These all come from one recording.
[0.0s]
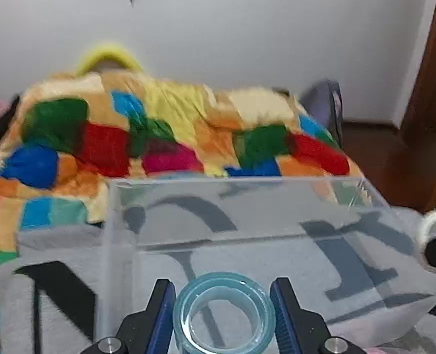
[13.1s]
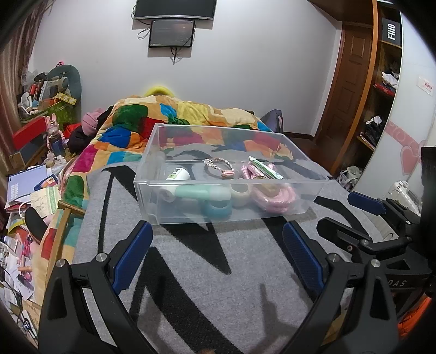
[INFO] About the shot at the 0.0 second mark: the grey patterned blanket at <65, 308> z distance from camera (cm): 22
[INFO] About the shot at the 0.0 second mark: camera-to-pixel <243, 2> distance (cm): 149
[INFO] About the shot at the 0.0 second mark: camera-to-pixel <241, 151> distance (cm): 79
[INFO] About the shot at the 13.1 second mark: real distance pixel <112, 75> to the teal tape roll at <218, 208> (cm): 173
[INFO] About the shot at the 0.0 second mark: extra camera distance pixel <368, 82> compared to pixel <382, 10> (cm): 34
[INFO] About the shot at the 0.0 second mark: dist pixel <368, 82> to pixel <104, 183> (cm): 206
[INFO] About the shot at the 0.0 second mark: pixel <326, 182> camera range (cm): 30
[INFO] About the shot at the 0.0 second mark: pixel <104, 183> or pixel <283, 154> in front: pixel <104, 183>
